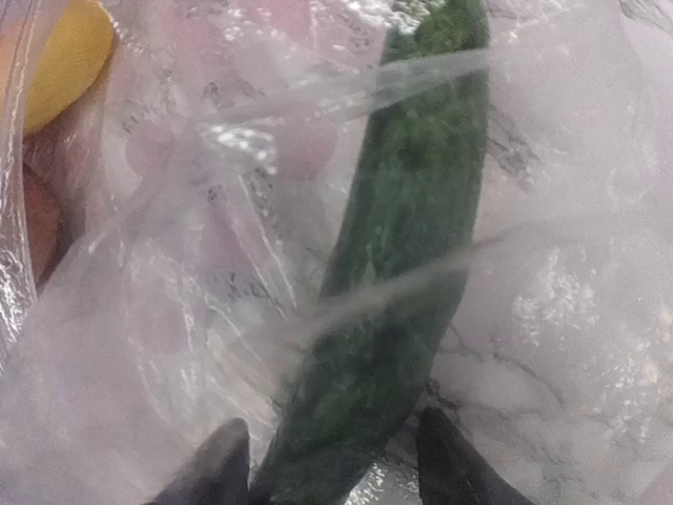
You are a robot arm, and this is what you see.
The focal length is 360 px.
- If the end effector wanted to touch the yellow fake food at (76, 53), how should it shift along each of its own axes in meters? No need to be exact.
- Go 0.10 m to the left, 0.11 m up and 0.07 m forward.
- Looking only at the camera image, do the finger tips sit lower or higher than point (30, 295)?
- In the camera image, the finger tips appear lower than point (30, 295).
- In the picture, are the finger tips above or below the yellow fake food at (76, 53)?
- In the picture, the finger tips are below the yellow fake food at (76, 53).
